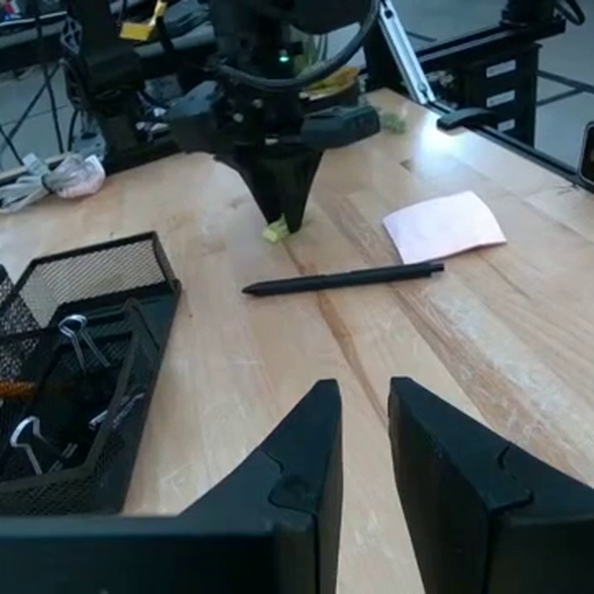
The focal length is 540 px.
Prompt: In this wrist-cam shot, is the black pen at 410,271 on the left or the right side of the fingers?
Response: The black pen at 410,271? right.

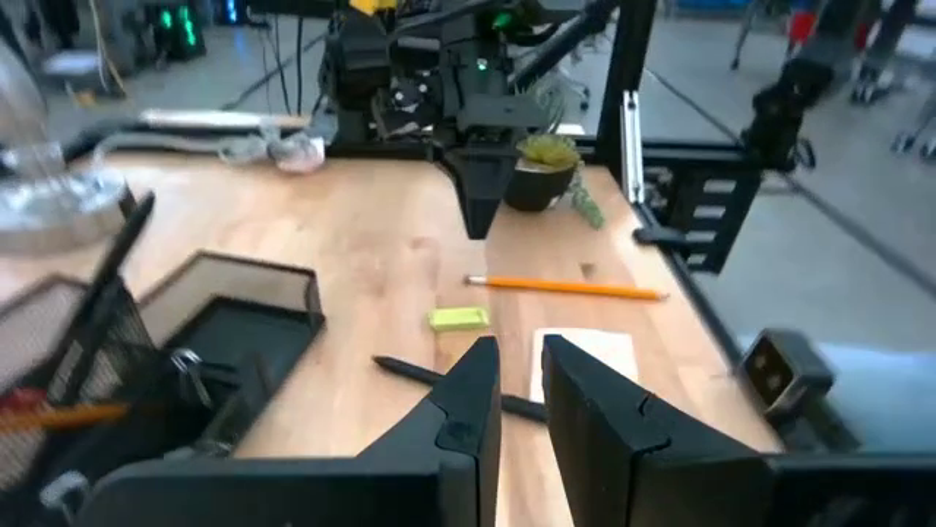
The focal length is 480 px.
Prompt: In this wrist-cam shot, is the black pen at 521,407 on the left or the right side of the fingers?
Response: The black pen at 521,407? right.

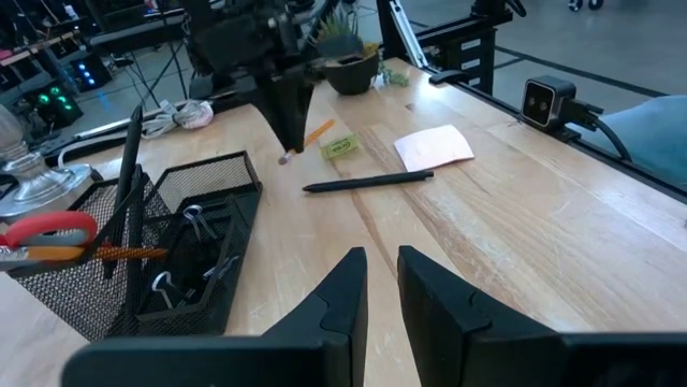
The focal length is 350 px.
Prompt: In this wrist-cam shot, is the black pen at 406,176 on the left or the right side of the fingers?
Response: The black pen at 406,176? right.

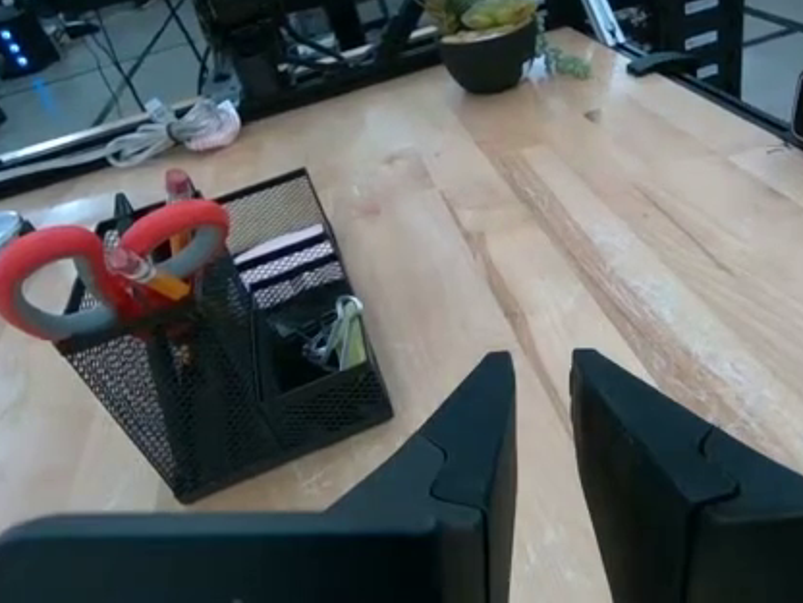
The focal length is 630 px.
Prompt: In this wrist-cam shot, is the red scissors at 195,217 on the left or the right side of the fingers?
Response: The red scissors at 195,217? left.

